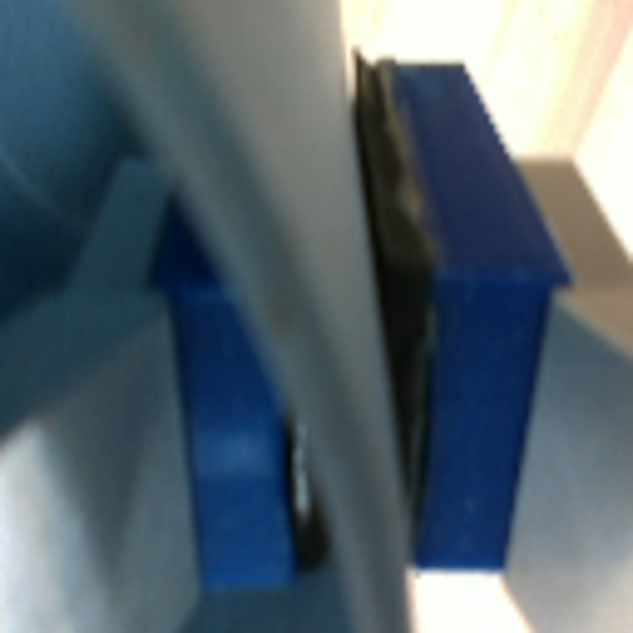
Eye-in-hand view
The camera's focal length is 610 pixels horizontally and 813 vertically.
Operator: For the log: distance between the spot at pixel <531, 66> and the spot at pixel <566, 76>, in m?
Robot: About 0.021 m
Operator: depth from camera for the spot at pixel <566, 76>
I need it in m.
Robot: About 0.366 m
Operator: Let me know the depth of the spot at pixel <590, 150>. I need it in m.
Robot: About 0.377 m
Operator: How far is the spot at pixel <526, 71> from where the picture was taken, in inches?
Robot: About 14.4 in
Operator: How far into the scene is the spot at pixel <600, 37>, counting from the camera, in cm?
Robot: About 35.9 cm
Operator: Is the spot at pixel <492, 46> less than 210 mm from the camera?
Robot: No
